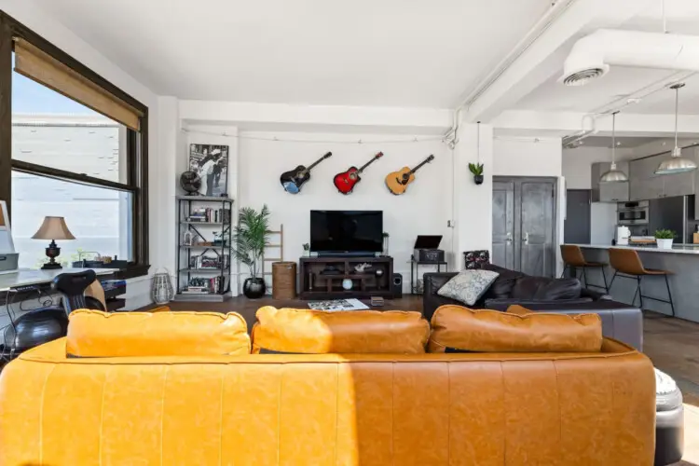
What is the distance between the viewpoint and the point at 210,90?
15.3 feet

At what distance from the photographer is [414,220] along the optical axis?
5.80 meters

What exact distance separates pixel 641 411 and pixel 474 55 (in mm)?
3538

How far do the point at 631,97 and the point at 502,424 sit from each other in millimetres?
5429

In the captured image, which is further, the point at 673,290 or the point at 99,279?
the point at 673,290

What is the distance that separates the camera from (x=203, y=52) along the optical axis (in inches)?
143

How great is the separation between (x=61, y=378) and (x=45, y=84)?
3.28 meters

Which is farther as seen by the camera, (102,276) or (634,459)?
(102,276)

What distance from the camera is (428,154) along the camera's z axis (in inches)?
228

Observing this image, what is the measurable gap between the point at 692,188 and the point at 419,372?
7.35 metres

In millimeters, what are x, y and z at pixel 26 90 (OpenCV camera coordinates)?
(-2813, -1238, 3008)

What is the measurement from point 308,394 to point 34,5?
13.2ft

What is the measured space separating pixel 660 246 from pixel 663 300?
68cm

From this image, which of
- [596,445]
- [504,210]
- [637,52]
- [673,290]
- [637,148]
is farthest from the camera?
[637,148]

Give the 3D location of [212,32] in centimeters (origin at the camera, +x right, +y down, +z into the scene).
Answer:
(-128, -189, 324)

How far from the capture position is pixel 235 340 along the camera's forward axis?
117 cm

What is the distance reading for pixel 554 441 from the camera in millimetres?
1083

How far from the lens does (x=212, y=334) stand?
115 centimetres

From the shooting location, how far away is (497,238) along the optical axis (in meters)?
5.80

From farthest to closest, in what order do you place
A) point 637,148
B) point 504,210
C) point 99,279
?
point 637,148 → point 504,210 → point 99,279

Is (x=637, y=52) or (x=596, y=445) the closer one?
(x=596, y=445)

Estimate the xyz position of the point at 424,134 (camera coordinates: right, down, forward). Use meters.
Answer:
(1.22, -1.61, 5.64)

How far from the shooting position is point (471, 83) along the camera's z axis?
171 inches
